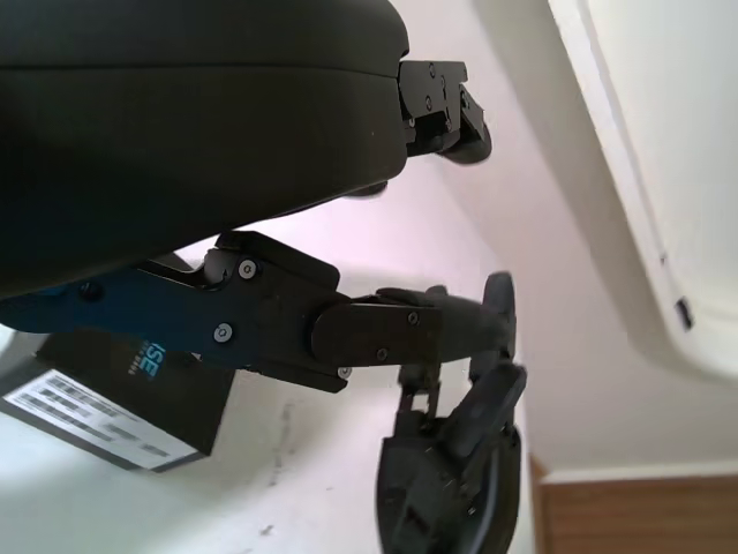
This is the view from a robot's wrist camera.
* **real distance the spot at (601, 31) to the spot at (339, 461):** 54 centimeters
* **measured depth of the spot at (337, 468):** 39 centimeters
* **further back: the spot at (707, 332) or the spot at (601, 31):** The spot at (707, 332)
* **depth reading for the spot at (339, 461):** 39 centimeters
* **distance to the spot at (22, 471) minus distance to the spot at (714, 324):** -60 centimeters
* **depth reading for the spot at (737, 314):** 81 centimeters
